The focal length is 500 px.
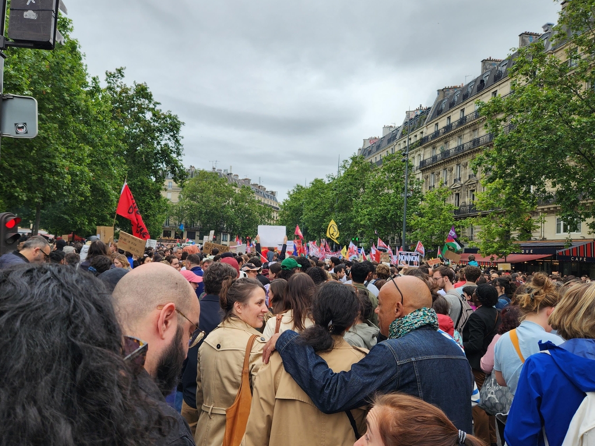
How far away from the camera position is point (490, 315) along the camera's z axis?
6.07m

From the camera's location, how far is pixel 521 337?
12.4 ft

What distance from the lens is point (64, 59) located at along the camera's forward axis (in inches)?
753

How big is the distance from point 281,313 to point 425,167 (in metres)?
55.7

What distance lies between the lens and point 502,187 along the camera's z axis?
23.4m

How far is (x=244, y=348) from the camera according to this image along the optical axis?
3.31 metres

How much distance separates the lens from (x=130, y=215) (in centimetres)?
1212

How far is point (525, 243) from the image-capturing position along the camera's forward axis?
3778cm

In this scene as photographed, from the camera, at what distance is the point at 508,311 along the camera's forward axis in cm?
478

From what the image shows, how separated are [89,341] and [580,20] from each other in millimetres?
24894

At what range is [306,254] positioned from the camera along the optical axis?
29976mm

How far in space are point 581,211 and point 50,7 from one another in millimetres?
21837

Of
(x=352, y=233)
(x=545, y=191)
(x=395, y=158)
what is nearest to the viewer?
(x=545, y=191)

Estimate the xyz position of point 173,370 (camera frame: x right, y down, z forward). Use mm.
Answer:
(-393, 465, 1575)

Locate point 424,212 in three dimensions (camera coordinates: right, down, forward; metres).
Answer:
(10.93, -0.89, 43.71)

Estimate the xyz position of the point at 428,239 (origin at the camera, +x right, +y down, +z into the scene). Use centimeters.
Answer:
(1100, 139, 4282)

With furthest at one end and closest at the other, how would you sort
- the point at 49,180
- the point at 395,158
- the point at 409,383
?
the point at 395,158, the point at 49,180, the point at 409,383

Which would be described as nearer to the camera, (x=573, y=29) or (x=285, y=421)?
(x=285, y=421)

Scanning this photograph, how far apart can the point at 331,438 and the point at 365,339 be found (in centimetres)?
183

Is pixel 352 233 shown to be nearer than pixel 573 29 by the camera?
No

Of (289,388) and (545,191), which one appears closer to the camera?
(289,388)

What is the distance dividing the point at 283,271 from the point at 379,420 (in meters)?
6.40

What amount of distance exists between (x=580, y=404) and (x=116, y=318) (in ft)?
7.77
